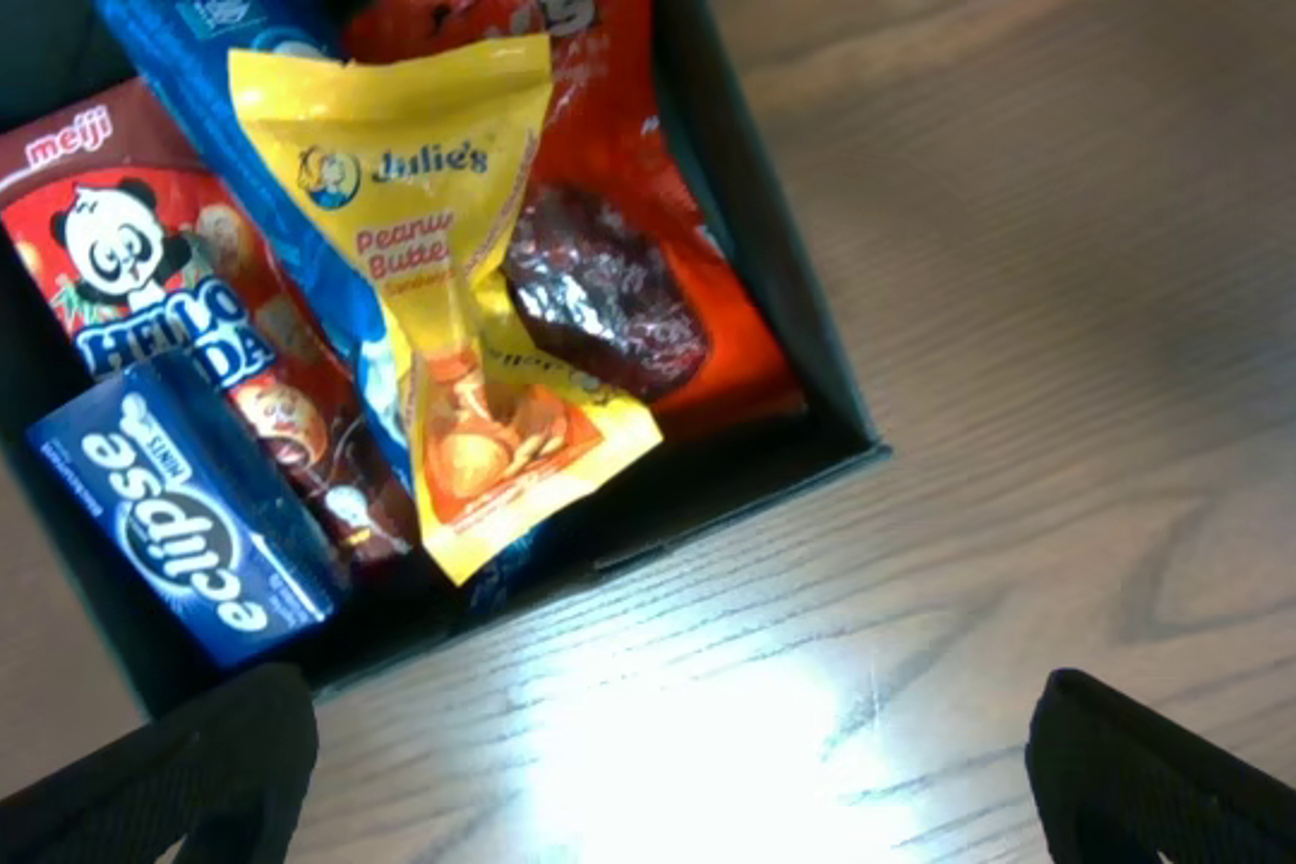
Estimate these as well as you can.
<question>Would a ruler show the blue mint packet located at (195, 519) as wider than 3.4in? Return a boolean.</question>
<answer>False</answer>
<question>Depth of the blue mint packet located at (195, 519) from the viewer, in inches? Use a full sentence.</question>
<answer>From the lens, the blue mint packet located at (195, 519) is about 7.5in away.</answer>
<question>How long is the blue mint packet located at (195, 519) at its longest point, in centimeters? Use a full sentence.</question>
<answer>Measured end to end, the blue mint packet located at (195, 519) is approximately 7.7cm.</answer>
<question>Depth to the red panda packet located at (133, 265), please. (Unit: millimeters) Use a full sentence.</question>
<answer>In this image, the depth of the red panda packet located at (133, 265) is roughly 195mm.</answer>
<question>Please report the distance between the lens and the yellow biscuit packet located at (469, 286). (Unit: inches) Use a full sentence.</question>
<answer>The camera is separated from the yellow biscuit packet located at (469, 286) by 7.0in.</answer>
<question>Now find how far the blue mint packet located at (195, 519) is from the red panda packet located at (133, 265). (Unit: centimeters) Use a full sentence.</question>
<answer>The distance separating the red panda packet located at (133, 265) and the blue mint packet located at (195, 519) is roughly 6.7cm.</answer>
